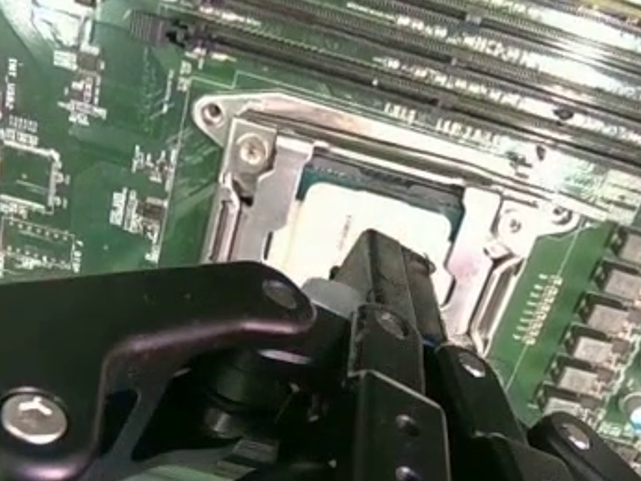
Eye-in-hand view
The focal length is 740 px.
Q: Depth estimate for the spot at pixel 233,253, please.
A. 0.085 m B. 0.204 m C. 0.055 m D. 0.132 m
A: B
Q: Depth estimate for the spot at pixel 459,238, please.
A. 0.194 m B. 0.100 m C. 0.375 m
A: A
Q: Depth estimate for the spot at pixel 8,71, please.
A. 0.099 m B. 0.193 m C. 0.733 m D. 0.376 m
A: B
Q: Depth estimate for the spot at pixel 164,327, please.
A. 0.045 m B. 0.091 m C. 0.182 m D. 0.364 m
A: B
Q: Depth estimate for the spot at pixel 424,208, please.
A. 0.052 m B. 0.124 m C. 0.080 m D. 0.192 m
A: D
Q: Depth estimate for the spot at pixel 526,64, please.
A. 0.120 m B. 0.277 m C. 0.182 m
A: C
